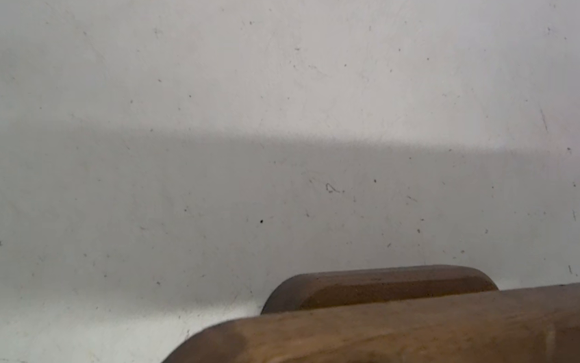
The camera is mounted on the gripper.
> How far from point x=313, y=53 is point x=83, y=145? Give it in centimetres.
11.1 centimetres
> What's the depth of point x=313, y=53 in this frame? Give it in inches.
8.4 inches
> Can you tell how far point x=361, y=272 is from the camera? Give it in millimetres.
208 millimetres
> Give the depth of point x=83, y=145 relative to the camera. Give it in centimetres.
15.7 centimetres
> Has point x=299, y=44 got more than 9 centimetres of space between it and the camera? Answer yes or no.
yes
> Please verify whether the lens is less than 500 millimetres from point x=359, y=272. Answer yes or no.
yes
